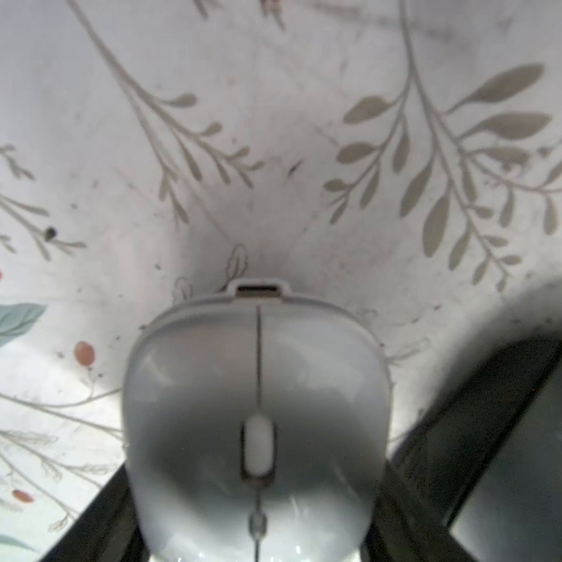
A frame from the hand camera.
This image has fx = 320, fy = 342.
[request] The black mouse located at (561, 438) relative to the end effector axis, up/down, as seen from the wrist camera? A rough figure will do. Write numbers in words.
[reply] up by twenty-one millimetres
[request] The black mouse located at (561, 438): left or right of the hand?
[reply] right
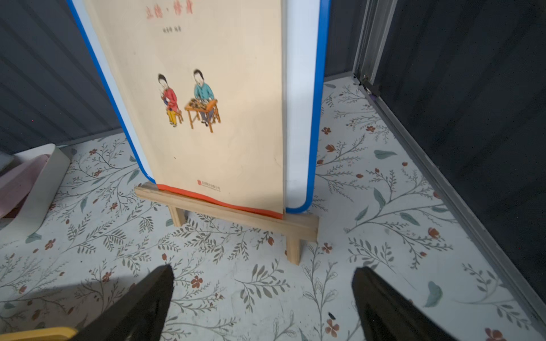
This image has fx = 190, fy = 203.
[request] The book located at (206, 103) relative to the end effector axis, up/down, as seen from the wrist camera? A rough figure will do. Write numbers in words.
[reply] up by sixty-one millimetres
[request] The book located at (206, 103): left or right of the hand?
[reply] left
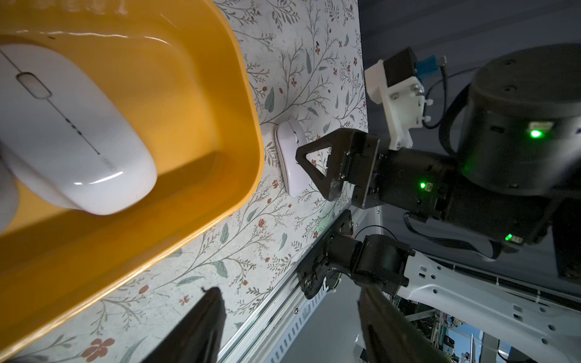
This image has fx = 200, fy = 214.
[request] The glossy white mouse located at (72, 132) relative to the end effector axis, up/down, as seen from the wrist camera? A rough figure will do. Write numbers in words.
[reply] up by fifty-seven millimetres
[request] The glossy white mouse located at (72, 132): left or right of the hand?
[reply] left
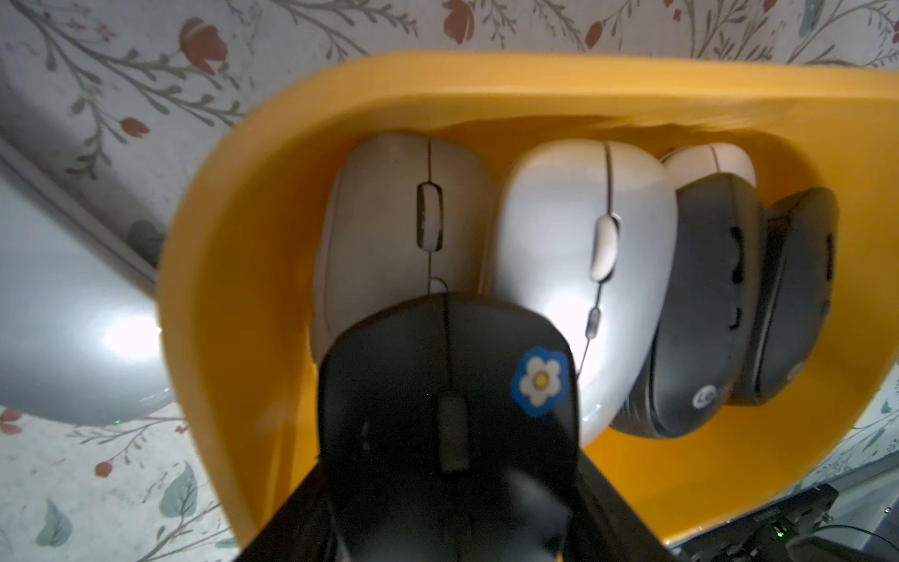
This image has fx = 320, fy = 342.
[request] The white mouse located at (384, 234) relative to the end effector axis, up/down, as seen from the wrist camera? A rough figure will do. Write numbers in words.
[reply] up by sixty-one millimetres
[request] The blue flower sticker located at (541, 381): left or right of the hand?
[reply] right
